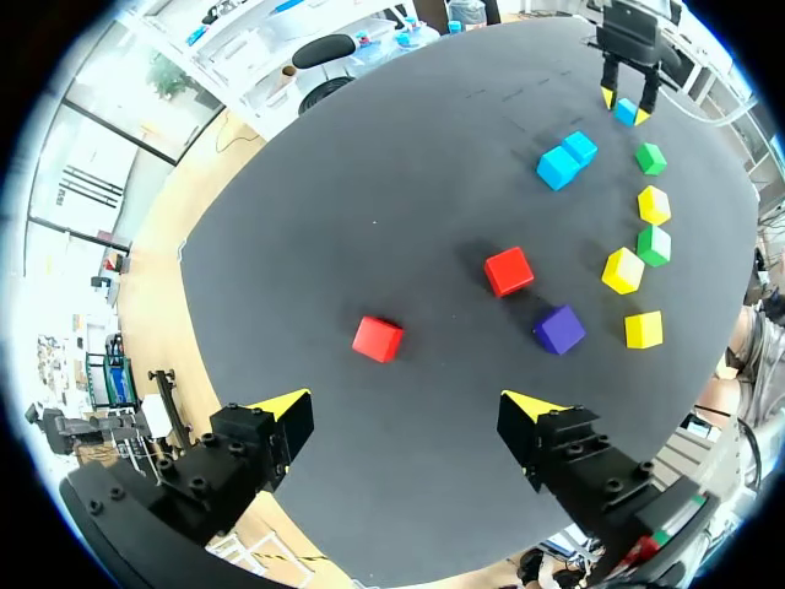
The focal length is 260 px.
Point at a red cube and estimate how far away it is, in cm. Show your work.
Pixel: (377, 339)
Edge pixels: (370, 359), (384, 322)
Size in pixels = √((384 − 370)² + (359 − 322)²) = 40 px
True size ≈ 3.3 cm
Depth = focal length × true size / size in pixels = 260 × 3.3 / 40 = 21.4 cm
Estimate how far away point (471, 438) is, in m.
0.207
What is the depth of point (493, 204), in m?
0.230
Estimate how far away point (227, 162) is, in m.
1.477
